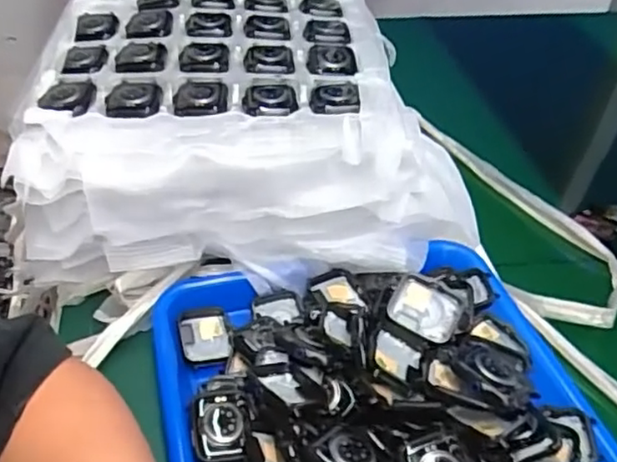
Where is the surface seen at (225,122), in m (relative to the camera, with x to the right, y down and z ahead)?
(-0.057, -0.075, 0.429)

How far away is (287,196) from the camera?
44.3 cm

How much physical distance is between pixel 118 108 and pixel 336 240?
0.184 metres

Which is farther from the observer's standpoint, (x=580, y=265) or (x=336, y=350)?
(x=580, y=265)

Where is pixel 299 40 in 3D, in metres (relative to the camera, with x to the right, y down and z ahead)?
(-0.008, -0.157, 0.518)

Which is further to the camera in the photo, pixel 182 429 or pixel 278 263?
pixel 278 263

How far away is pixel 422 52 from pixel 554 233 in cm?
46.8

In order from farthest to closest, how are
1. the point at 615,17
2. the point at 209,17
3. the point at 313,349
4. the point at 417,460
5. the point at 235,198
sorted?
the point at 615,17, the point at 209,17, the point at 235,198, the point at 313,349, the point at 417,460

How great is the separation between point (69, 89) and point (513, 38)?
0.709 metres

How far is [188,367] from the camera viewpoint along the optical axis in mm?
427

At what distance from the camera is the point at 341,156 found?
0.428 m

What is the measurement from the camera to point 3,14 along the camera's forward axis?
134.4cm

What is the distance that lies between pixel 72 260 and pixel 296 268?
16.4cm

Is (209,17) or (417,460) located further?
(209,17)

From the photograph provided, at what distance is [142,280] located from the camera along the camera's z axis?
0.458 metres

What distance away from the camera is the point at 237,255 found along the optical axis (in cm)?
47.0

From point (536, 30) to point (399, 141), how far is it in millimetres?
613

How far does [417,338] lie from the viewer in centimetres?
41.0

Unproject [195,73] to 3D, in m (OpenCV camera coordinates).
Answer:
(-0.085, -0.118, 0.466)

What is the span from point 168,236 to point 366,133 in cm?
15.6

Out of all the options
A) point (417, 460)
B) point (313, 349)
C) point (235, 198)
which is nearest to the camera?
point (417, 460)

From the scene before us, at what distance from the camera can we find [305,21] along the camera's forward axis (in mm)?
549

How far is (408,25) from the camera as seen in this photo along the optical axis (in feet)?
3.018
